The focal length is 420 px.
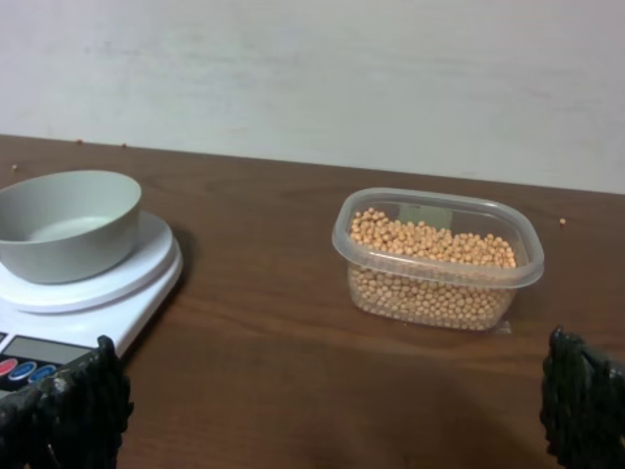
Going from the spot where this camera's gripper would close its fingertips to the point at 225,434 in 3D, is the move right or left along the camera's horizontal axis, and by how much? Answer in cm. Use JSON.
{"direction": "left", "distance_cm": 5.5}

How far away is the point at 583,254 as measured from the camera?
416 millimetres

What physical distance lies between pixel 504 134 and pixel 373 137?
0.582 ft

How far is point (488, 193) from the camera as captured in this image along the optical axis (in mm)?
549

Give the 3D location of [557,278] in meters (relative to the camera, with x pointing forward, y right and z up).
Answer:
(0.387, 0.231, -0.041)

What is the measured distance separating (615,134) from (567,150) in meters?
0.059

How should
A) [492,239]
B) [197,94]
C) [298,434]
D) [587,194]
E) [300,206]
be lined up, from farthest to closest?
[197,94]
[587,194]
[300,206]
[492,239]
[298,434]

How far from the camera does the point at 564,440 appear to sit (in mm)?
80

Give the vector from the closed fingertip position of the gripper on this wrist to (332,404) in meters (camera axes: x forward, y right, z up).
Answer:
(0.179, 0.010, -0.076)

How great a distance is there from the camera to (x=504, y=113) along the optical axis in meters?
0.546

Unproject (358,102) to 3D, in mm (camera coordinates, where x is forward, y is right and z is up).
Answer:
(573, 64, 181)

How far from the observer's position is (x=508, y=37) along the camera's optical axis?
19.75 inches

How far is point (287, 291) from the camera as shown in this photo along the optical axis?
370 millimetres

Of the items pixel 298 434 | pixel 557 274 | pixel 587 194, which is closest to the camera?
pixel 298 434

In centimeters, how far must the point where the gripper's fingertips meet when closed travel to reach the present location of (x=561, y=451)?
4.9

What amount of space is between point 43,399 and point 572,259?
0.454 meters

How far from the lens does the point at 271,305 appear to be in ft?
1.165

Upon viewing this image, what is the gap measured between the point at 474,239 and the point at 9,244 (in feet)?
1.150

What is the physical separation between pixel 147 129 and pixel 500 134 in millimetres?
515

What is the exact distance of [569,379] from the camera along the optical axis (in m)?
0.079

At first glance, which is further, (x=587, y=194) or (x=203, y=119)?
(x=203, y=119)

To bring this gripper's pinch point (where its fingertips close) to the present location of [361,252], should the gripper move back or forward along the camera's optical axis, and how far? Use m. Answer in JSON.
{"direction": "forward", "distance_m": 0.206}

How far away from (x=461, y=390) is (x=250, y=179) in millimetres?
382

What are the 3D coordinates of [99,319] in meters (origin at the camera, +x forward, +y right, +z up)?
(0.308, -0.153, -0.061)

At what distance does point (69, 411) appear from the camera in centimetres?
8.0

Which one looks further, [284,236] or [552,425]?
[284,236]

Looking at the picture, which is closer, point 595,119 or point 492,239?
point 492,239
